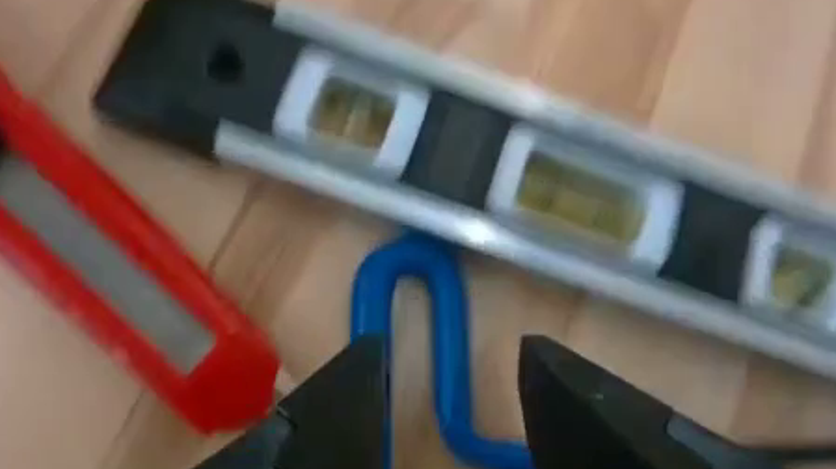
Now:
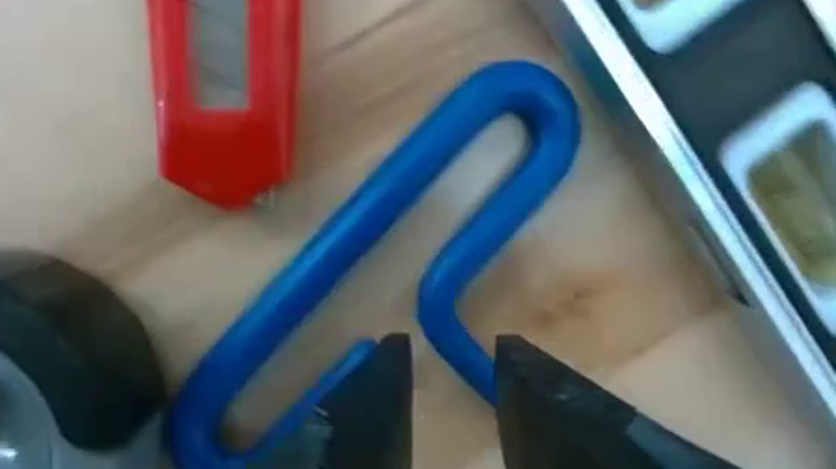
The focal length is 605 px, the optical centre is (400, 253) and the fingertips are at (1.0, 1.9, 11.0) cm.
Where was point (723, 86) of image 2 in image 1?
[460, 157]
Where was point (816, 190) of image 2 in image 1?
[568, 192]
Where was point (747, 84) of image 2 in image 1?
[474, 147]
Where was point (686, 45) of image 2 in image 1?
[413, 151]
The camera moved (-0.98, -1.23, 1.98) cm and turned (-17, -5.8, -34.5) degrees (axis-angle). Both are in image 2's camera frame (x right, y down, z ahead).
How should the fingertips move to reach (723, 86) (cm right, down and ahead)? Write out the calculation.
Same point in image 1: (460, 157)
Lens distortion: small
Corrected for the turn = (460, 157) rotated by (17, 5.8, 34.5) degrees = (632, 44)
Parallax in x = 632 - 723 = -91 px
Pixels from centre = 632 - 400 = 232 px
Depth = (focal length * move right - pixels from centre * move ahead) / parallax = (605 * (-0.98) - 232 * 1.98) / (-91) = (-592.9 - 459.36) / (-91) = -1052.26 / (-91) = 11.6 cm
Right of the camera = (x - centre x) * depth / focal length = (723 - 400) * 11.6 / 605 = 6.2 cm
Down from the camera = (y - centre y) * depth / focal length = (86 - 253) * 11.6 / 605 = -3.2 cm
From the fingertips = (right, down, depth) - fingertips = (6.2, -3.2, 11.6) - (1.0, 1.9, 11.0) = (5.2, -5.1, 0.6) cm
Between the fingers? no
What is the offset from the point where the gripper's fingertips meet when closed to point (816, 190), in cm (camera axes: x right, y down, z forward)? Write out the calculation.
Same point in image 1: (568, 192)
Lens distortion: small
Corrected for the turn = (568, 192) rotated by (17, 5.8, 34.5) degrees = (704, 144)
Parallax in x = 704 - 816 = -112 px
Pixels from centre = 704 - 400 = 304 px
Depth = (focal length * move right - pixels from centre * move ahead) / parallax = (605 * (-0.98) - 304 * 1.98) / (-112) = (-592.9 - 601.92) / (-112) = -1194.82 / (-112) = 10.7 cm
Right of the camera = (x - centre x) * depth / focal length = (816 - 400) * 10.7 / 605 = 7.4 cm
Down from the camera = (y - centre y) * depth / focal length = (190 - 253) * 10.7 / 605 = -1.1 cm
From the fingertips = (right, down, depth) - fingertips = (7.4, -1.1, 10.7) - (1.0, 1.9, 11.0) = (6.4, -3.0, -0.3) cm
Between the fingers? no
